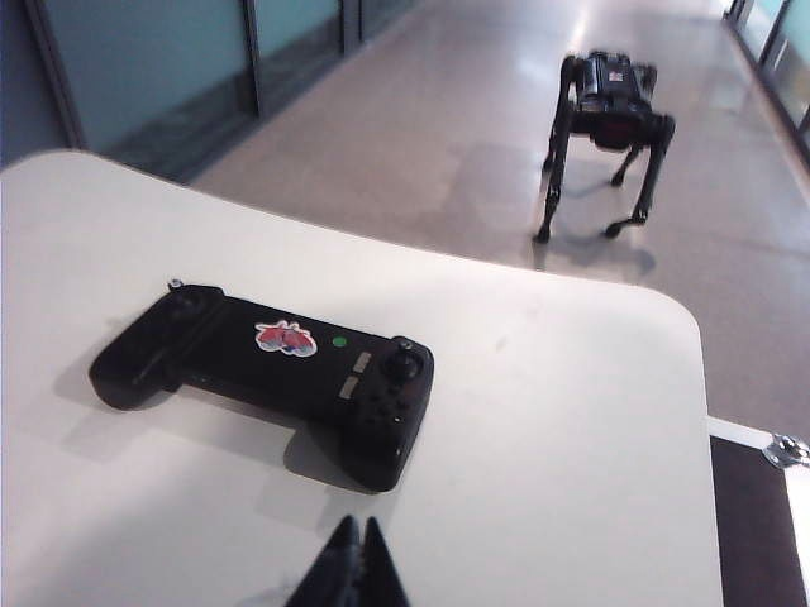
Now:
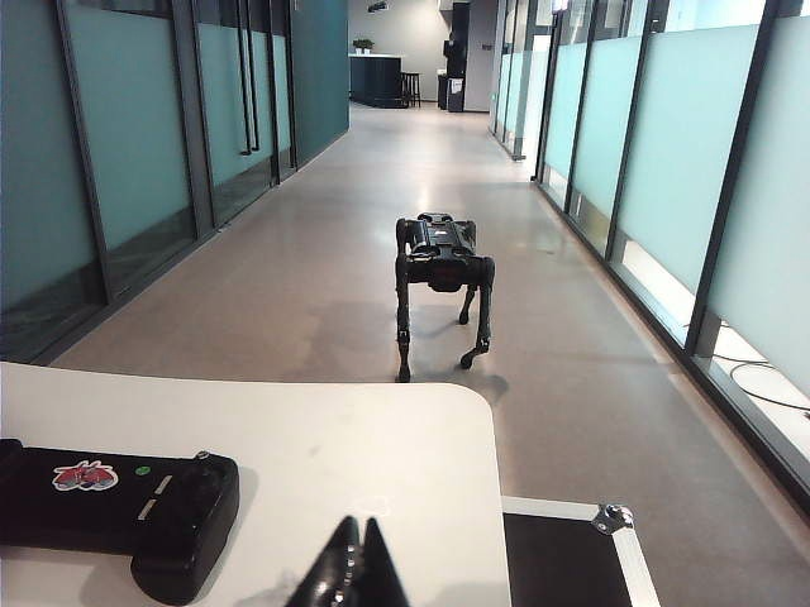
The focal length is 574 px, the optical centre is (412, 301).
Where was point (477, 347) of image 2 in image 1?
[633, 218]
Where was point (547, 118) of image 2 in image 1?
out of view
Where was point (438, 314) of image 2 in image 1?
[588, 171]
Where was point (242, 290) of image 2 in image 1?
[384, 117]
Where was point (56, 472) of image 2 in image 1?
[258, 329]
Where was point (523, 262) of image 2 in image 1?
[697, 120]
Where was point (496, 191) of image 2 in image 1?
[679, 27]
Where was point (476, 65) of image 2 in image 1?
out of view
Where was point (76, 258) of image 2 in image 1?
[231, 63]
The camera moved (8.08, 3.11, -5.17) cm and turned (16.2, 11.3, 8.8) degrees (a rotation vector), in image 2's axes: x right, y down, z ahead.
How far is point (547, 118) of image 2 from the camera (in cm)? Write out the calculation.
In image 1: out of view, so can't triangulate
Depth ≈ 460.7 cm
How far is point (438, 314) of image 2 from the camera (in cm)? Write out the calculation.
In image 1: (588, 171)
Lens distortion: small
Corrected for the turn = (588, 171) rotated by (-16.2, -11.3, -8.8) degrees = (458, 322)
Parallax in x = 458 - 438 = 20 px
Pixels from centre = 458 - 412 = 46 px
Depth = (focal length × move right - pixels from centre × move ahead) / parallax = (574 × 8.08 - 46 × (-5.17)) / 20 = (4637.92 - (-237.82)) / 20 = 4875.74 / 20 = 243.8 cm
